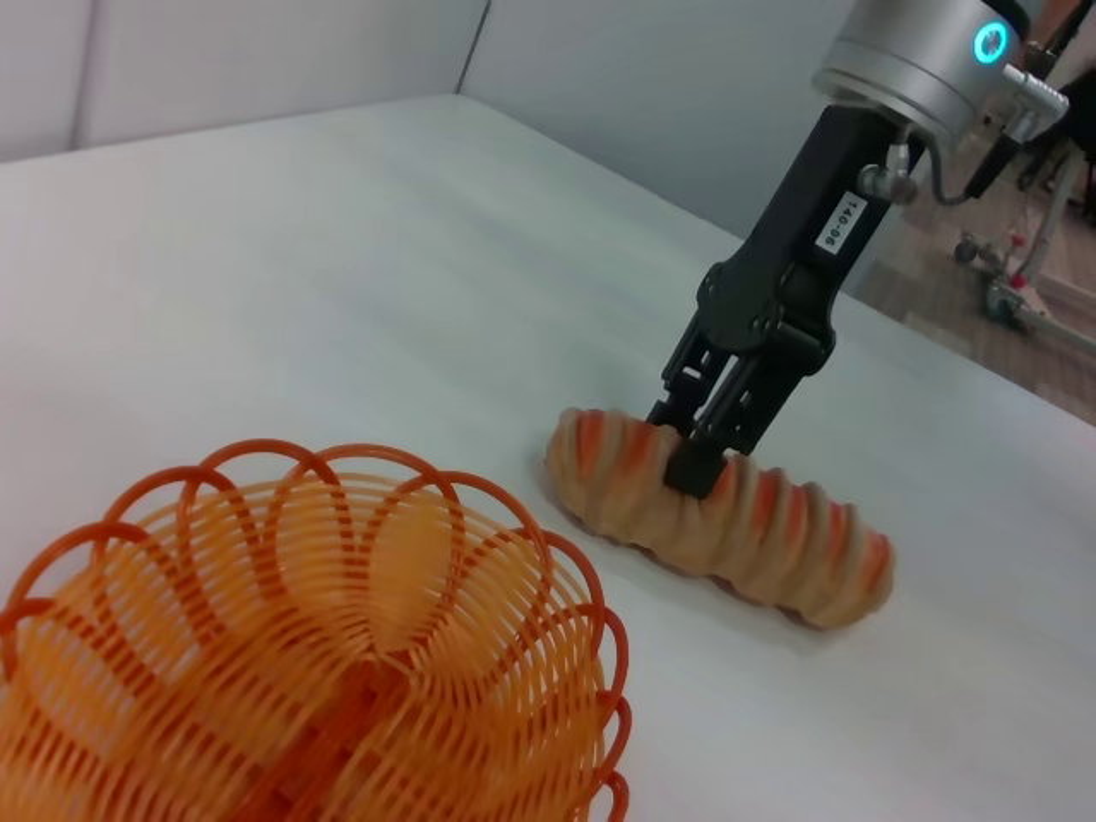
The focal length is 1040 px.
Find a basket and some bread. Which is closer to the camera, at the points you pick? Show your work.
Basket: at (317, 643), depth ≈ 28.1 cm
Bread: at (797, 552), depth ≈ 37.4 cm
Depths: 28.1 < 37.4
Closer: basket
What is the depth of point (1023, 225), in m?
4.391
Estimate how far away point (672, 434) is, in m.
0.389
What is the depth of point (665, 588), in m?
0.380
